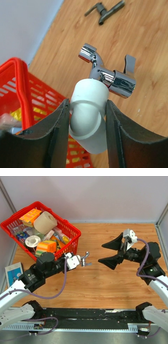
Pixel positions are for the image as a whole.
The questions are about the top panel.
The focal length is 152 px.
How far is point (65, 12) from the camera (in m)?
0.65
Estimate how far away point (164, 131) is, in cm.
33.7
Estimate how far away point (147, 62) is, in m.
0.41
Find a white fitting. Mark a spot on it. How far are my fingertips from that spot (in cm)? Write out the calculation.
Where the fingertips would meet: pixel (88, 103), depth ≈ 14.9 cm
White fitting: pixel (87, 116), depth ≈ 12.8 cm
Forward = object depth − fingertip depth = 12.8 − 14.9 = -2.1 cm
Right of the fingertips ≈ -0.1 cm
Down from the fingertips ≈ 0.8 cm
Total distance = √(forward² + right² + down²) = √((-2.1)² + (-0.1)² + 0.8²) = 2.2 cm
